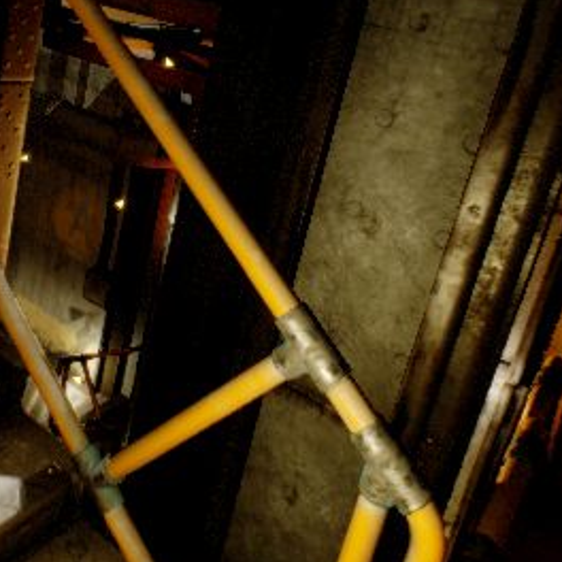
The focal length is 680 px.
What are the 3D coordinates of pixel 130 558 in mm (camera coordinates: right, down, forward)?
(-507, 866, 2361)

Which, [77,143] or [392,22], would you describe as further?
[77,143]

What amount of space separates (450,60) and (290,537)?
1683 mm

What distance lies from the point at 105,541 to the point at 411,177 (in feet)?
5.59

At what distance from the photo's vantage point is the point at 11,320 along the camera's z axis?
2.40 m

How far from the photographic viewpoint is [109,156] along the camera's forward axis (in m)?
10.0

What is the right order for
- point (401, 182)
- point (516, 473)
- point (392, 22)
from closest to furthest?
point (392, 22), point (401, 182), point (516, 473)

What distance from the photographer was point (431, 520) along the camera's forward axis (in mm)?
1825

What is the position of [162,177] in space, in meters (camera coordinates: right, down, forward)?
(-1.90, -1.67, 10.60)

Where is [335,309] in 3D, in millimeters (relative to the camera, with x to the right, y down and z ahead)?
(151, 68, 2288)

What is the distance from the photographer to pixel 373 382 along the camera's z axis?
2.30 meters

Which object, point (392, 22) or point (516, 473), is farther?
point (516, 473)

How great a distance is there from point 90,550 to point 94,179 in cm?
952

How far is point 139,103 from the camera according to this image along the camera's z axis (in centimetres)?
189

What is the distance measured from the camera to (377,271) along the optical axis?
2.19 metres

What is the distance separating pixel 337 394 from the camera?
1839 millimetres

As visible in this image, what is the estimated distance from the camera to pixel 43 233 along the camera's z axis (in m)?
12.3

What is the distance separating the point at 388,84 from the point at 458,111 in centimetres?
21

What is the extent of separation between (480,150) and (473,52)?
268mm

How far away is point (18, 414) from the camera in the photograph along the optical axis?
2689mm

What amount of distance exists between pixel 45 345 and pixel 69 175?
345 cm

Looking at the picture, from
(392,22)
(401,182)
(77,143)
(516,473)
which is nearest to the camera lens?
(392,22)
